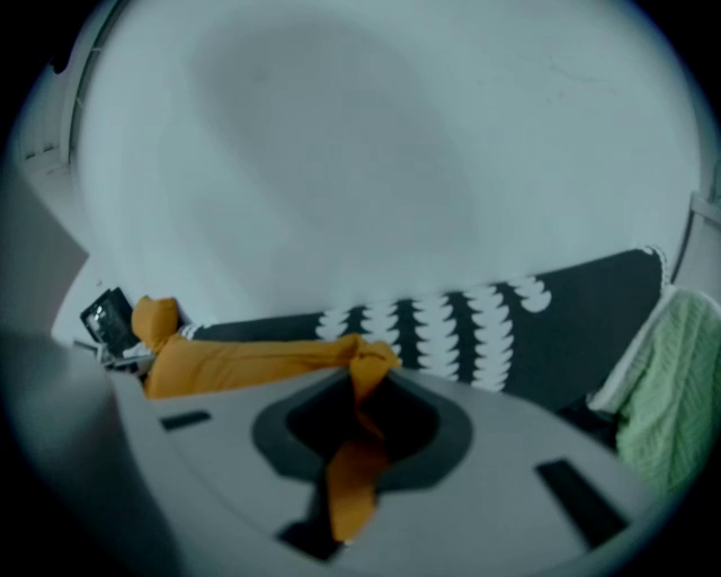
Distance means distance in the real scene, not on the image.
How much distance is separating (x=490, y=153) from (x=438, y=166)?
0.194 ft

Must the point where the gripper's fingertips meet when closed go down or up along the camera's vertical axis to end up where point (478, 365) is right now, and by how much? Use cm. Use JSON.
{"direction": "down", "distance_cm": 4.3}

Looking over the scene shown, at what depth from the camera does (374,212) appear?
0.570ft

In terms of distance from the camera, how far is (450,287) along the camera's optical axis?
20.3 cm

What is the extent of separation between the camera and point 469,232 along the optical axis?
16.8 cm

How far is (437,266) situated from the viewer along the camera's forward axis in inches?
7.61

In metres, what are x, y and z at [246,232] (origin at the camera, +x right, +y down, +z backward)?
(-0.169, -0.073, -0.207)

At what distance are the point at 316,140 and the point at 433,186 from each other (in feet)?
0.428

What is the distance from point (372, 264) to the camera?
0.205 meters

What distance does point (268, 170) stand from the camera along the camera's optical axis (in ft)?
0.529

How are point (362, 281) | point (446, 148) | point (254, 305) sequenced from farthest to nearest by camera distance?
point (254, 305) → point (362, 281) → point (446, 148)

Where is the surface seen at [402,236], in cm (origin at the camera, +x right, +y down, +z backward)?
(4.2, -5.4, -18.2)

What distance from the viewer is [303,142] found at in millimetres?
143

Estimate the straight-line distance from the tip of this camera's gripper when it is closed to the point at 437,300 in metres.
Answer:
0.137

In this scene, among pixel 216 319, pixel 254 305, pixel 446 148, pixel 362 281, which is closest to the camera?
pixel 446 148

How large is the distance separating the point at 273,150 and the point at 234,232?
0.431 ft

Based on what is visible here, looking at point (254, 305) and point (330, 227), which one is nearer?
point (330, 227)

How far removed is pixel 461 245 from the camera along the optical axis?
176mm

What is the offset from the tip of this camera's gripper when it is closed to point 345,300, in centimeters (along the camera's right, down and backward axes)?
(-2.1, -3.0, -13.0)

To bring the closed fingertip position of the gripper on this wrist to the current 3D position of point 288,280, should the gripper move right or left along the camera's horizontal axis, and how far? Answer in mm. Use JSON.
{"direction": "left", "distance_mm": 105}

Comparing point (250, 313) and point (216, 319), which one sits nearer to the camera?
point (250, 313)

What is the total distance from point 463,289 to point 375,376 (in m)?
0.167

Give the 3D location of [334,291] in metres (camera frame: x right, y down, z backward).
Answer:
(-0.043, 0.010, -0.233)

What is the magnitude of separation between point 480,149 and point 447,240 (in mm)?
104

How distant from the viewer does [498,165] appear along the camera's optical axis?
4.94 inches

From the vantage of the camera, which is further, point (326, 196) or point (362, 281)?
point (362, 281)

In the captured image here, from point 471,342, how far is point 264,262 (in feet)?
0.959
